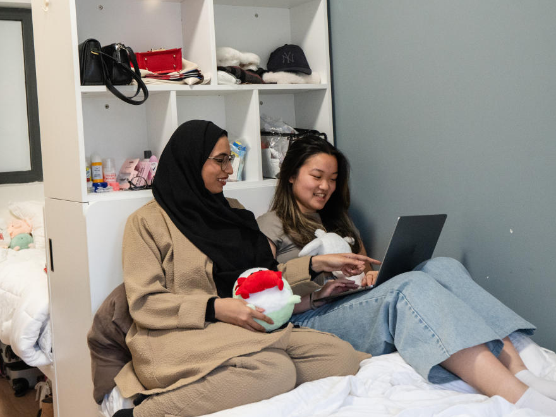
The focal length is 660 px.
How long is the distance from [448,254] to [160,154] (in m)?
0.98

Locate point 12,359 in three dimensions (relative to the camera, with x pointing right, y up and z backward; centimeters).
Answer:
(-134, -76, -324)

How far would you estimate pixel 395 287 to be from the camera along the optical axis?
1808mm

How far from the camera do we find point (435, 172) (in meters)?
2.15

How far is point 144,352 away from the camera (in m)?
1.71

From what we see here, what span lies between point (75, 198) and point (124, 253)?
0.31 m

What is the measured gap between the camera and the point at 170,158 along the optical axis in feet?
6.38

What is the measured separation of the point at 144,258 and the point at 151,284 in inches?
3.2

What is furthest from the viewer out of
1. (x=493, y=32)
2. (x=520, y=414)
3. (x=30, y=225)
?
(x=30, y=225)

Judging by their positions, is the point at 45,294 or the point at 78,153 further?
the point at 45,294

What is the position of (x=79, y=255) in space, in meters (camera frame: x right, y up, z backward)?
(-0.62, -0.15, -2.01)

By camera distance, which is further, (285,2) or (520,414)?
(285,2)

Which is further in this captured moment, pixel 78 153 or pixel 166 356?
pixel 78 153

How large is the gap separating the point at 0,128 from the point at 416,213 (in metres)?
2.75

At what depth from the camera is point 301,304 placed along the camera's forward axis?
6.71 ft

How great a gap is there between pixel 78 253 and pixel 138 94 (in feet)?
1.79

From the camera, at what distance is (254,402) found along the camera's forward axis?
62.3 inches

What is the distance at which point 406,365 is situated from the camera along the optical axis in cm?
169

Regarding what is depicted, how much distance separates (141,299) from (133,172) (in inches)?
22.1

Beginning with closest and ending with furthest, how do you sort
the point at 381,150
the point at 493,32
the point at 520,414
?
the point at 520,414
the point at 493,32
the point at 381,150

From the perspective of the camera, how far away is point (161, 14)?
7.65 feet

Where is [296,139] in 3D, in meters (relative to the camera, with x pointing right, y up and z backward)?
(0.06, 0.25, -2.37)

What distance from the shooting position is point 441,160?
6.96 feet
